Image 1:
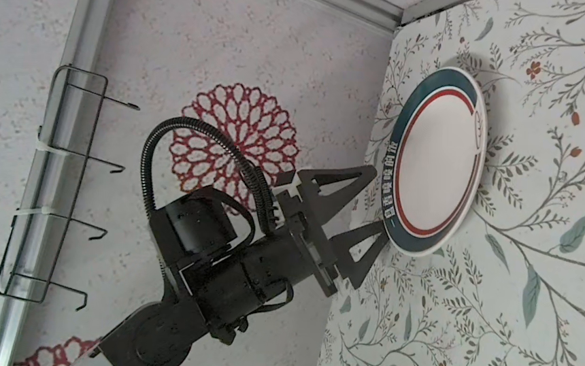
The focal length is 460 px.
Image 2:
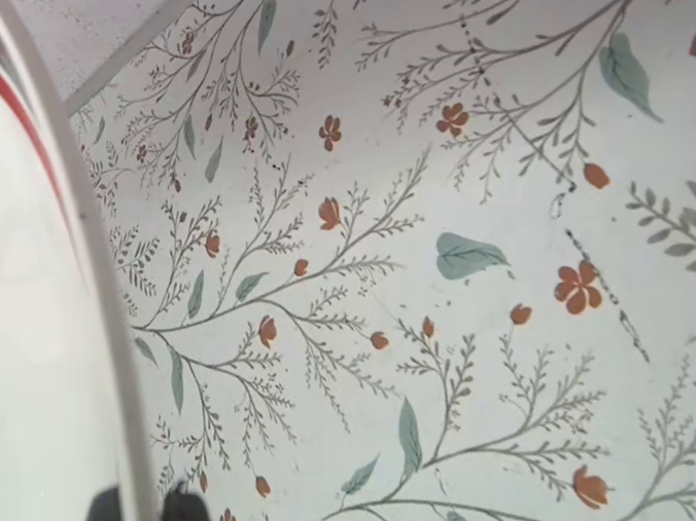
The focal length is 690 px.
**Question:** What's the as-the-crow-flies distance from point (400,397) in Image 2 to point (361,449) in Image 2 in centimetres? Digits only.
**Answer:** 3.3

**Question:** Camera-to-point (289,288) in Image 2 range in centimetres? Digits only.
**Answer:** 38.2

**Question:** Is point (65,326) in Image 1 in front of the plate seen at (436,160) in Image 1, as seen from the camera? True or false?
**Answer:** False

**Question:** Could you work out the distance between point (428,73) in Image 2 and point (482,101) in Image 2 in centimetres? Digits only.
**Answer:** 3.1

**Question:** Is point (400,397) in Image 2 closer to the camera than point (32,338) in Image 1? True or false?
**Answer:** True

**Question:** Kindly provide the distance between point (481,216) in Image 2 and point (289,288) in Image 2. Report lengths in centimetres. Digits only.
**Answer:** 11.8

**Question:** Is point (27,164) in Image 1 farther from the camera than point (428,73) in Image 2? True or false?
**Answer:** True

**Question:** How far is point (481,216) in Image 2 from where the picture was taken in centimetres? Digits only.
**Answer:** 30.3

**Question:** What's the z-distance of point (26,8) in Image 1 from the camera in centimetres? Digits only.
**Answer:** 57.7

